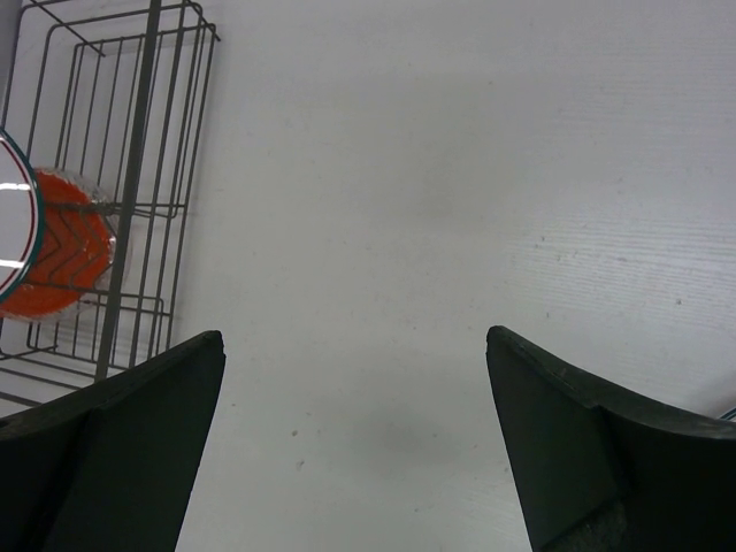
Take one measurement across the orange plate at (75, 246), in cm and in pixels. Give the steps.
Real size ≈ 13.7 cm
Edges: (46, 314), (80, 189)
Size in pixels = √((80 - 46)² + (314 - 189)²) = 130 px
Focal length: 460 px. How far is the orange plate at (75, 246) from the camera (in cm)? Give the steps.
Distance from the camera = focal length × real size / size in pixels = 460 × 13.7 / 130 = 48.5 cm
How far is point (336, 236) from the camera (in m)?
0.414
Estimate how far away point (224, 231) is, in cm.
45.8
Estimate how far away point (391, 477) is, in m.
0.375
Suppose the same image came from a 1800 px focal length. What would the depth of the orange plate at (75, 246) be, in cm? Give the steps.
Distance from the camera = focal length × real size / size in pixels = 1800 × 13.7 / 130 = 189.7 cm
